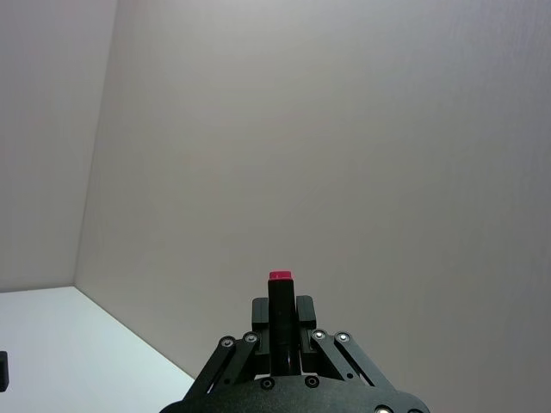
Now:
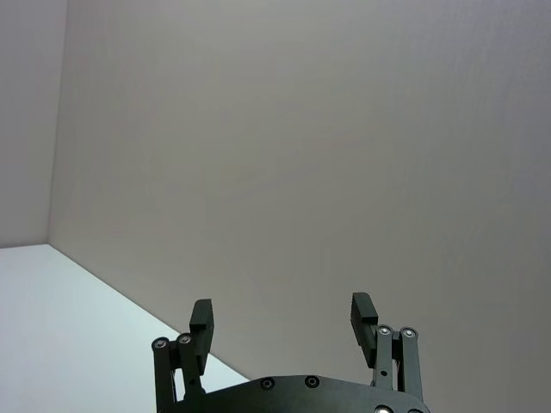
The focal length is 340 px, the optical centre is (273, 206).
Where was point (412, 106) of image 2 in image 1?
[376, 166]
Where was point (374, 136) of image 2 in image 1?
[346, 191]
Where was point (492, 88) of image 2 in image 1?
[437, 152]
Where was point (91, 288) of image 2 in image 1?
[107, 327]
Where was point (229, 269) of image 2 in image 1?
[228, 310]
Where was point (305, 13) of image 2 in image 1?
[290, 90]
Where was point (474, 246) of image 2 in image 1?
[432, 288]
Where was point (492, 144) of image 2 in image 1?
[440, 199]
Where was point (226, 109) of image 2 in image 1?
[227, 168]
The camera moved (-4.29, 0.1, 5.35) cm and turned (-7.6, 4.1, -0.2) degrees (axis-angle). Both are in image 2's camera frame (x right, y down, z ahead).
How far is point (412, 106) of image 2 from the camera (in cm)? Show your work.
Same point in image 1: (376, 166)
Lens distortion: small
With the camera's turn undone = (376, 166) rotated by (7.6, -4.1, 0.2) degrees = (352, 121)
Shift in x = 352 - 412 = -60 px
Pixels from centre = 352 - 273 = 79 px
Depth = (focal length * move right - pixels from centre * move ahead) / shift = (340 * (-4.29) - 79 * 5.35) / (-60) = (-1458.6 - 422.65) / (-60) = -1881.25 / (-60) = 31.4 cm
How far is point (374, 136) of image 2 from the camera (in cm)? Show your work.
Same point in image 1: (346, 191)
Lens distortion: small
With the camera's turn undone = (346, 191) rotated by (7.6, -4.1, 0.2) degrees = (322, 146)
Shift in x = 322 - 374 = -52 px
Pixels from centre = 322 - 273 = 49 px
Depth = (focal length * move right - pixels from centre * move ahead) / shift = (340 * (-4.29) - 49 * 5.35) / (-52) = (-1458.6 - 262.15) / (-52) = -1720.75 / (-52) = 33.1 cm
